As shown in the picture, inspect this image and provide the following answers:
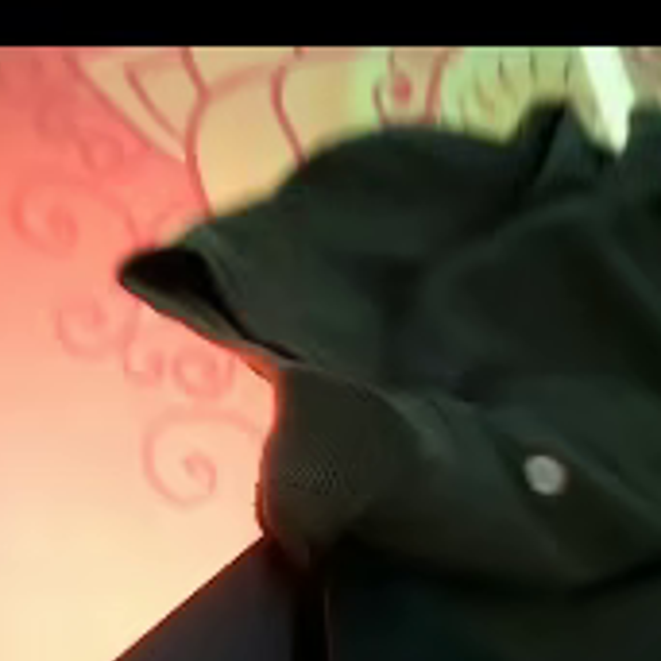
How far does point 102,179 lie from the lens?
42.2 centimetres

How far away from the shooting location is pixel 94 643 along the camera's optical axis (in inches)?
13.09

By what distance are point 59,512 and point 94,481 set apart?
1.8cm

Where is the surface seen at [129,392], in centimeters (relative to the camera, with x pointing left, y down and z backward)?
(8.3, 2.5, -37.8)

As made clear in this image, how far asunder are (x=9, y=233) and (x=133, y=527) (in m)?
0.140

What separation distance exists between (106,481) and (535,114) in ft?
0.990

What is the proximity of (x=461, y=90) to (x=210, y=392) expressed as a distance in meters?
0.230

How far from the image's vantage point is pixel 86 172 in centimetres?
42.2

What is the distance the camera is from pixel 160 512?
36.0 centimetres

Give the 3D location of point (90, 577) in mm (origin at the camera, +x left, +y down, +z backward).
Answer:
(91, 94, -343)

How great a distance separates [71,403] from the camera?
0.369 m

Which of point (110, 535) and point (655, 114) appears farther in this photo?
point (655, 114)

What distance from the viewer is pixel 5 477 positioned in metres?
0.350

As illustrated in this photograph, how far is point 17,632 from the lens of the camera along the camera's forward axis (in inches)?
12.85

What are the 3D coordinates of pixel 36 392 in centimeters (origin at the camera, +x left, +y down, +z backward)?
(11.8, 2.5, -36.8)

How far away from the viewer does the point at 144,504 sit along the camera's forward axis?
36.0 cm

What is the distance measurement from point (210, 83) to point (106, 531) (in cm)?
23.2

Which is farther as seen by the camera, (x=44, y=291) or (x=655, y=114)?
(x=655, y=114)

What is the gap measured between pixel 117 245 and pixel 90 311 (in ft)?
0.116

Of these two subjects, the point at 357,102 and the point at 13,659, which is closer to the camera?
the point at 13,659

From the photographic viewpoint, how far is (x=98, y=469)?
0.361 metres
